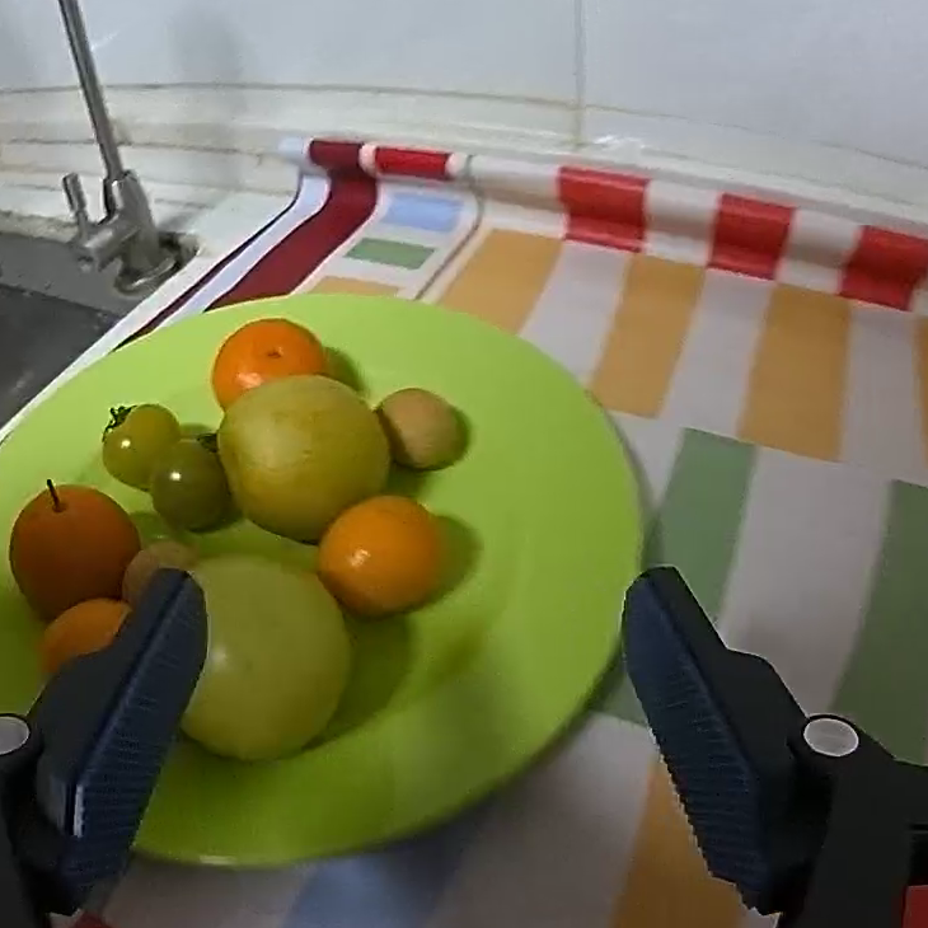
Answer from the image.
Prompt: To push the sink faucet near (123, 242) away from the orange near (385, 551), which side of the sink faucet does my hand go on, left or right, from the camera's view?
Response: right

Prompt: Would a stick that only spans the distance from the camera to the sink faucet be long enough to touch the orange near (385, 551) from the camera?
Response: yes

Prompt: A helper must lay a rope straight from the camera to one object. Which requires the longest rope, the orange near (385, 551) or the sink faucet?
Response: the sink faucet

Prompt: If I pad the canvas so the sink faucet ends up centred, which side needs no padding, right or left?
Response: right

